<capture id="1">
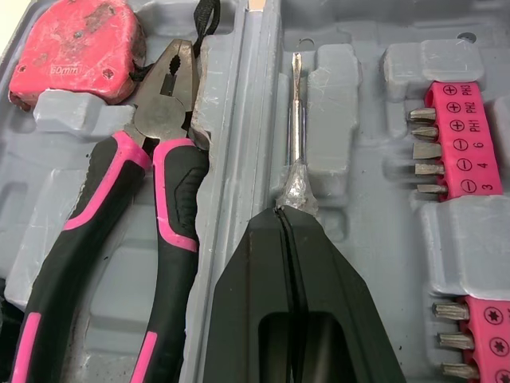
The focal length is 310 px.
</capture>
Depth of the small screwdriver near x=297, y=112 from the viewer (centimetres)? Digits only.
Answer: 12.0
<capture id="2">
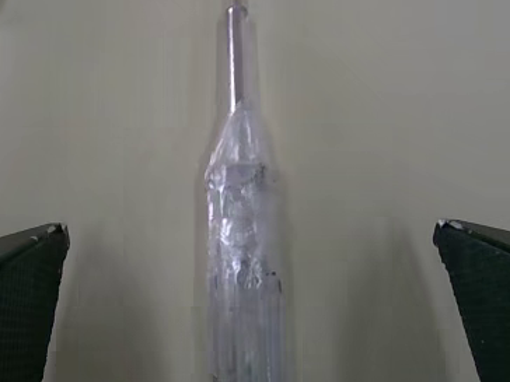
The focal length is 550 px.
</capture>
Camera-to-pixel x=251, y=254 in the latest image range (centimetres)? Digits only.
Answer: 11.0
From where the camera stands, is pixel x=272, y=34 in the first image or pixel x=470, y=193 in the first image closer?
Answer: pixel x=470, y=193 in the first image
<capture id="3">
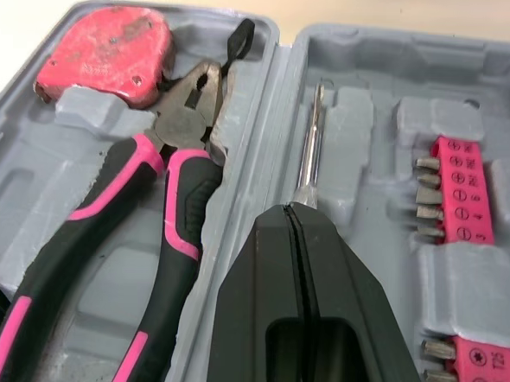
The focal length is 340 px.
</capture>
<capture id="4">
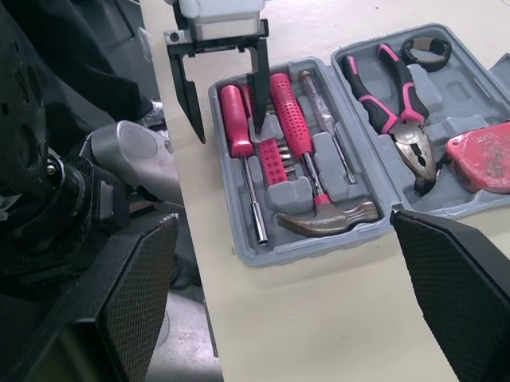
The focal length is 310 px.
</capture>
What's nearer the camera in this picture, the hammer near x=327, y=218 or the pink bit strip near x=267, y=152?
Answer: hammer
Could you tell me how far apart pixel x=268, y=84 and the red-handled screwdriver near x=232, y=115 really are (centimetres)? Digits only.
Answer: 4.9
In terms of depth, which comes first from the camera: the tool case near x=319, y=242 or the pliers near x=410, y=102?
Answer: tool case
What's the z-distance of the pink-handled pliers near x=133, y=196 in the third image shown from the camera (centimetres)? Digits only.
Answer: 12.9
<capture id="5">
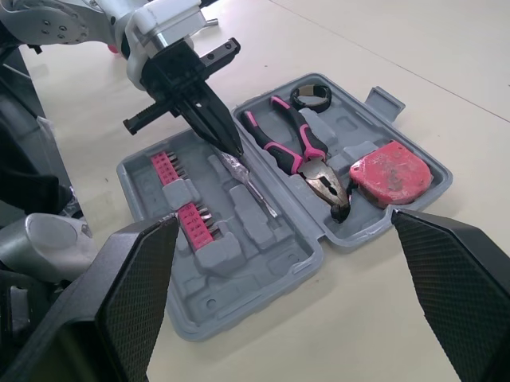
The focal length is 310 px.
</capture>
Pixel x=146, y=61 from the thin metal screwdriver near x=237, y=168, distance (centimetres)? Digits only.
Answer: 11.8
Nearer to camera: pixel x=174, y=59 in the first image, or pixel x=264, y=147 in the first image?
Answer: pixel x=264, y=147 in the first image
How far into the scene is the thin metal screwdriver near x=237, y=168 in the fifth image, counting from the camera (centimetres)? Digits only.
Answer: 29.8
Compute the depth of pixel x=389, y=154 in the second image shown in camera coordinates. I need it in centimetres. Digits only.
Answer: 12.0
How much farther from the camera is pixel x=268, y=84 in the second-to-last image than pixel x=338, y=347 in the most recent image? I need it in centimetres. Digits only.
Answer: 6.1
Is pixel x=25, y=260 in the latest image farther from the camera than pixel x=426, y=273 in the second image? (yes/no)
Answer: yes
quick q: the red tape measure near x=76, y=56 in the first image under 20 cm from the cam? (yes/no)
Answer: yes
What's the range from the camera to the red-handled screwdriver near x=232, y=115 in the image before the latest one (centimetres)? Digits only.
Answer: 29.9
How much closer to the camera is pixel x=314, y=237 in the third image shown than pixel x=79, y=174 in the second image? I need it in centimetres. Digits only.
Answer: 4.1
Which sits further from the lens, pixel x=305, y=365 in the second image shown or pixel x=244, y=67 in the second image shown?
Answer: pixel x=244, y=67 in the second image shown
